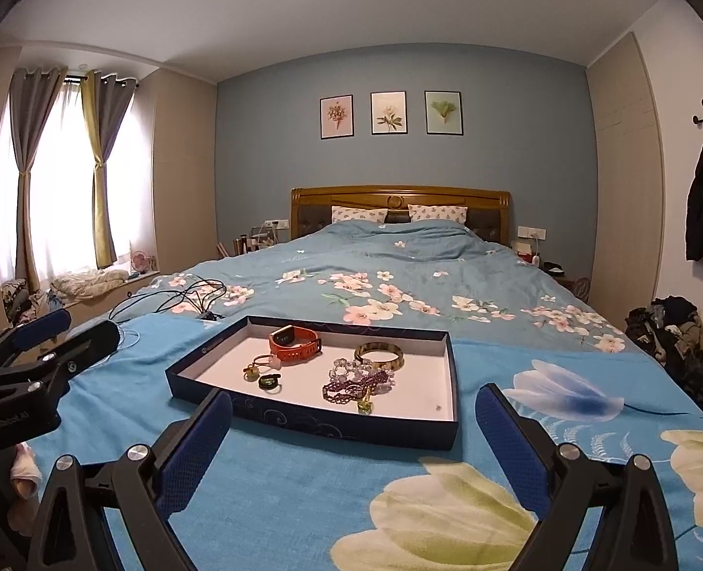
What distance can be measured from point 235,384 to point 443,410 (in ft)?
0.74

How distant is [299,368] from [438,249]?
4.963 ft

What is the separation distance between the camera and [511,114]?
6.192 ft

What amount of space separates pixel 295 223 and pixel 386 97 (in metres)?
1.34

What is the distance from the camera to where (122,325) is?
0.46 meters

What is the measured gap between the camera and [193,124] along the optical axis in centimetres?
231.7

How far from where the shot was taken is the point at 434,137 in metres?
2.13

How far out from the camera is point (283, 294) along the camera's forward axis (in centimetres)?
76.6

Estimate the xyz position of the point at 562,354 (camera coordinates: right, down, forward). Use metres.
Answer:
(0.307, 0.094, 0.350)

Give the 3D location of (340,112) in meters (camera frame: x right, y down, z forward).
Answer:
(-0.090, -1.485, 2.275)

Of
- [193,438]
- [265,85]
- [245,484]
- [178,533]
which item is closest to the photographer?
[193,438]

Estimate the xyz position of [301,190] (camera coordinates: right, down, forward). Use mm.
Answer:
(-434, -830, 2507)

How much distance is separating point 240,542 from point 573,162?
2797 millimetres

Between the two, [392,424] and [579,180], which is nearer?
[392,424]

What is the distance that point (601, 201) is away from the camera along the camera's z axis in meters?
1.76

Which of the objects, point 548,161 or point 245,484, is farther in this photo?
point 548,161

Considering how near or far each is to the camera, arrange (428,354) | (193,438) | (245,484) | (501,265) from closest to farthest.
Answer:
(193,438)
(245,484)
(428,354)
(501,265)

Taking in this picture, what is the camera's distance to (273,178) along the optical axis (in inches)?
102.11

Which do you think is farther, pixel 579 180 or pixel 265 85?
pixel 265 85

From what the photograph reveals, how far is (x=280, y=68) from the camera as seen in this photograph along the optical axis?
2291mm

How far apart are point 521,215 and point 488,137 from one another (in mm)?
675

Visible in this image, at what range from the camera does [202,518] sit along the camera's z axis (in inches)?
5.52

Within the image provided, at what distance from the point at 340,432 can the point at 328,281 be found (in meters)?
0.64
